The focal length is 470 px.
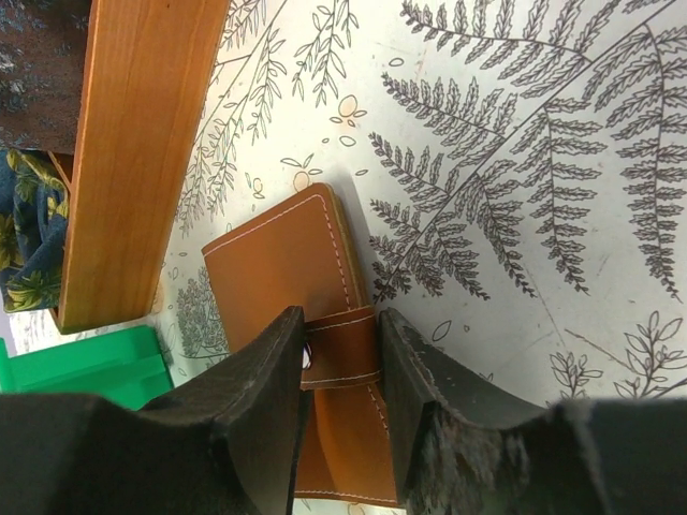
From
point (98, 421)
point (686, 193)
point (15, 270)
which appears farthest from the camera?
point (15, 270)

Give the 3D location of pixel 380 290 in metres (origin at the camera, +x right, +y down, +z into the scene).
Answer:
(0.012, 0.011, 0.153)

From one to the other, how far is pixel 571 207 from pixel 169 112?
16.5 centimetres

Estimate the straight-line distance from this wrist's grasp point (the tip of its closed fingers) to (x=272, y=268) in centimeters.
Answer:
3.4

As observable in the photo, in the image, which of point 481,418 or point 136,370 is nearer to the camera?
point 481,418

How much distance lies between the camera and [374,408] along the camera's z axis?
14.5 cm

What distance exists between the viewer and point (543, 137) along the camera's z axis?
0.367 ft

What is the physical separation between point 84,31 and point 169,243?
11.0 centimetres

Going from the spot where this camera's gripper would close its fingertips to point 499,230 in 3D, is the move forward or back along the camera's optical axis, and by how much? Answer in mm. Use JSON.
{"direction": "back", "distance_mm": 27}

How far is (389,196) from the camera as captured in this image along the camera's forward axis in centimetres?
14.6

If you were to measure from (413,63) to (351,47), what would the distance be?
25mm

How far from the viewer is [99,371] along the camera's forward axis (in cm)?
24.1

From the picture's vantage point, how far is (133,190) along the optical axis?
214 millimetres

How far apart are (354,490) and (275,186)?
0.114 m

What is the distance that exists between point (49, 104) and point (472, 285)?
0.175m

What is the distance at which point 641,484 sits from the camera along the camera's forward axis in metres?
0.030

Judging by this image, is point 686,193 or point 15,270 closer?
point 686,193

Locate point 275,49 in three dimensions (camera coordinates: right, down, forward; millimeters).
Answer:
(-25, -77, 172)

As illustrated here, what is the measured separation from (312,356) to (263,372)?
0.205 feet

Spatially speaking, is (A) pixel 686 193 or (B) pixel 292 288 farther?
(B) pixel 292 288

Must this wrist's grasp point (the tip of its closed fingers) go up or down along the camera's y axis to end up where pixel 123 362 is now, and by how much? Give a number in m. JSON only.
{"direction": "down", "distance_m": 0.037}

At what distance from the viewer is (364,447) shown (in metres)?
0.150

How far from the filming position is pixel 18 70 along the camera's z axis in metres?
0.172

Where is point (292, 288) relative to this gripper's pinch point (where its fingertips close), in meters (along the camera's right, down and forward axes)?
(-0.017, -0.009, 0.011)

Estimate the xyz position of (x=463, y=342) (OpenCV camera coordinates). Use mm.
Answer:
(35, 25, 134)

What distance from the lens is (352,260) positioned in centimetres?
14.8

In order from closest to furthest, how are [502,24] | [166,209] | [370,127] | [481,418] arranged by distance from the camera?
[481,418] < [502,24] < [370,127] < [166,209]
